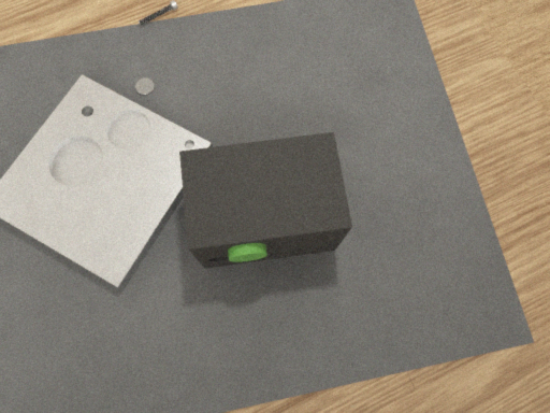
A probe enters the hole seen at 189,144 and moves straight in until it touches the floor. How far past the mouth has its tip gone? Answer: 6 millimeters
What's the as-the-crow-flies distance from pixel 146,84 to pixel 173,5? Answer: 90 millimeters
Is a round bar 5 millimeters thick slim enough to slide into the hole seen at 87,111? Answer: yep
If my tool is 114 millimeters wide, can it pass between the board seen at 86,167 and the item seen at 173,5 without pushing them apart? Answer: nope
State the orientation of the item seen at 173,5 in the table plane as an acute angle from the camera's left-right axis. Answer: 33°
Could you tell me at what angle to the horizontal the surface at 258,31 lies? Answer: 0°
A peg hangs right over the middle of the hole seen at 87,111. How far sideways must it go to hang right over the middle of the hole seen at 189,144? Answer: 101 millimeters
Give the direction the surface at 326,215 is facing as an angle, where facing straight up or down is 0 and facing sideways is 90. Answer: 0°
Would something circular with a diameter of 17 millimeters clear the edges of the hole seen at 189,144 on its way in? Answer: nope
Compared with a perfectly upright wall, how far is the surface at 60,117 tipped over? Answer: 90°
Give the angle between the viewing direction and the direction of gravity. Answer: 17°
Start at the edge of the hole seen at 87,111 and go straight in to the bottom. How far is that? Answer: 13 millimeters
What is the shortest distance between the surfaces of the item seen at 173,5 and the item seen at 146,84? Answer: 59 millimeters
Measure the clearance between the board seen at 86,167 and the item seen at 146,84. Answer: 15 millimeters
